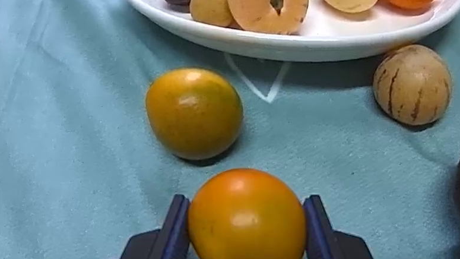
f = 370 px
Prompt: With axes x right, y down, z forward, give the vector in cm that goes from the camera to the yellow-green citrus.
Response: [-2.0, 0.1, 14.4]

